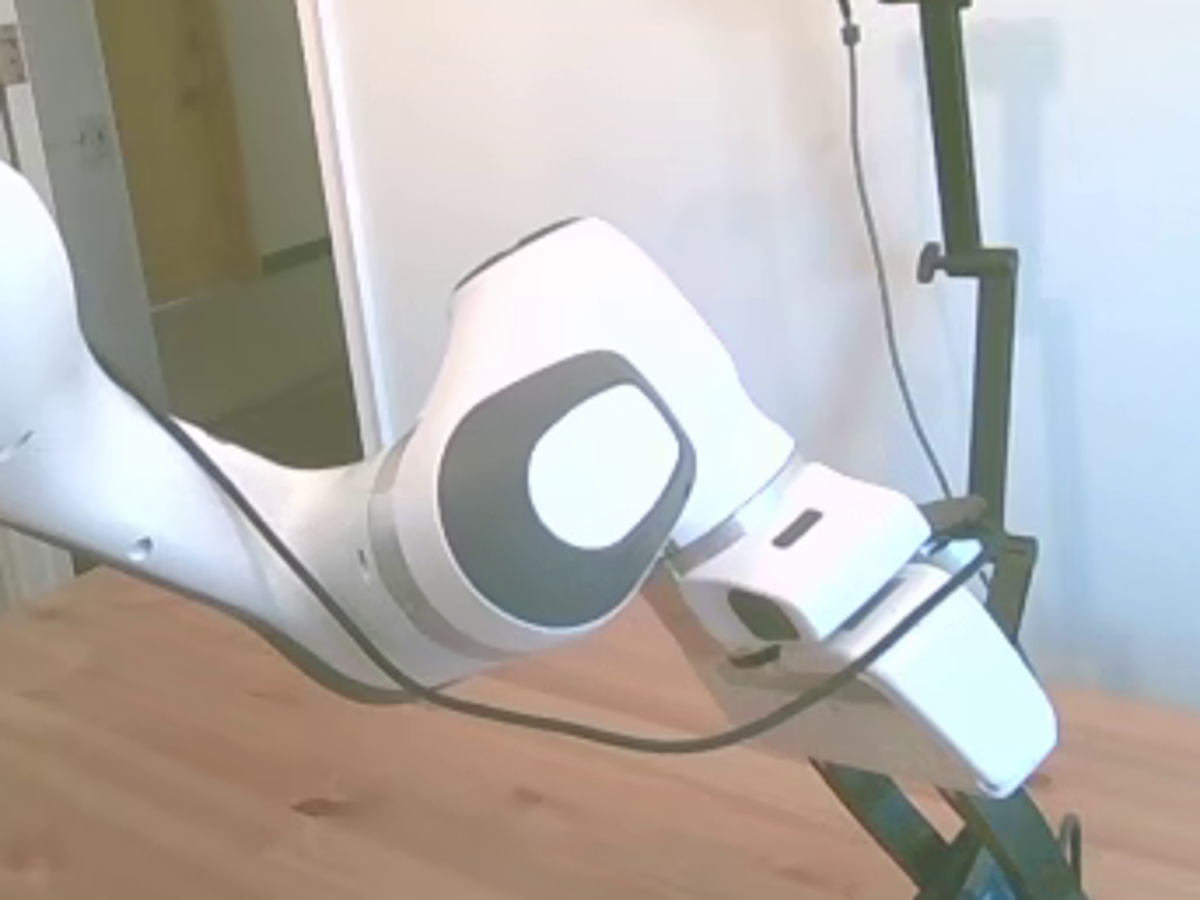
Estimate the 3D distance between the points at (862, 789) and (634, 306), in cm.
24.7
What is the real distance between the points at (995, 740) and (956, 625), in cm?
3.9
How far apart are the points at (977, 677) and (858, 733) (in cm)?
7.6
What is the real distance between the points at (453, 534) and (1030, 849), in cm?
25.3
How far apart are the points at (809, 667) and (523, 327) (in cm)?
17.7
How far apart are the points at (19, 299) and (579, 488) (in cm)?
19.0
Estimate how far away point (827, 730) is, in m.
0.552
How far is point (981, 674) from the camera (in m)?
0.465
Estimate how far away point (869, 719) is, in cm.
51.1
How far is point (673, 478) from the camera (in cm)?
47.8
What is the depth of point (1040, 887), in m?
0.505
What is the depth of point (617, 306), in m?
0.516
